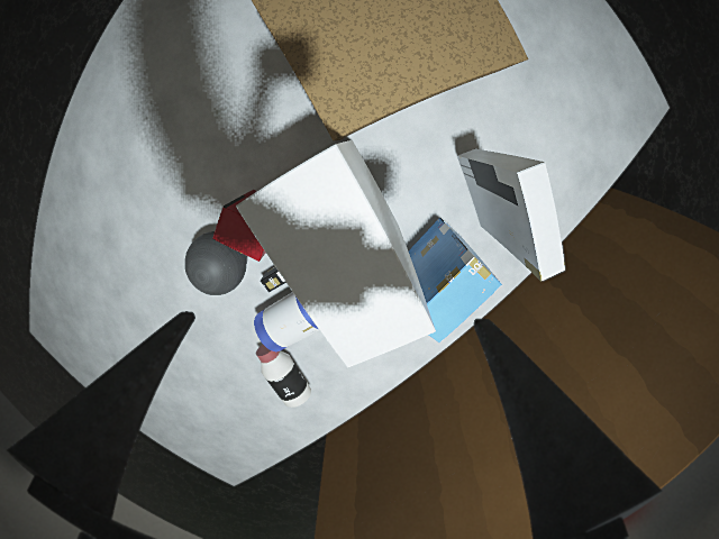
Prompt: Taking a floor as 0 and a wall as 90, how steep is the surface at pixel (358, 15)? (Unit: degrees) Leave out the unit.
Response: 0

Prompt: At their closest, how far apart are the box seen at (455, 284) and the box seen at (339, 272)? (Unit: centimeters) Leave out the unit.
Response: 3.0

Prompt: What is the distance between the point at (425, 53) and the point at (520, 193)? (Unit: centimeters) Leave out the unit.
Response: 13.6

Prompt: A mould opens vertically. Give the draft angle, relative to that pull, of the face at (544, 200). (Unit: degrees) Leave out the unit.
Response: 90

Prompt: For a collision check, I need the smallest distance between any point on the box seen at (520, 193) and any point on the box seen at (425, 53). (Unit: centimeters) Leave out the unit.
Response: 6.9

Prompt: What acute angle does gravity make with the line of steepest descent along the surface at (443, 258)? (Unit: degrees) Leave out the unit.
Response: 0

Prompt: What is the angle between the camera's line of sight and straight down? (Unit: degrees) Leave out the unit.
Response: 24

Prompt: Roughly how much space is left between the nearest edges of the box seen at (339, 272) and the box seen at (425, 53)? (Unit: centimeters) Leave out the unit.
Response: 0.6

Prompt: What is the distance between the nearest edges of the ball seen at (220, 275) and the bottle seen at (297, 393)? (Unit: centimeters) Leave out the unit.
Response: 9.8

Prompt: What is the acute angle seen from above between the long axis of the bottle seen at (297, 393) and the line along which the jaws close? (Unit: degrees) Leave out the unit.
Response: 68

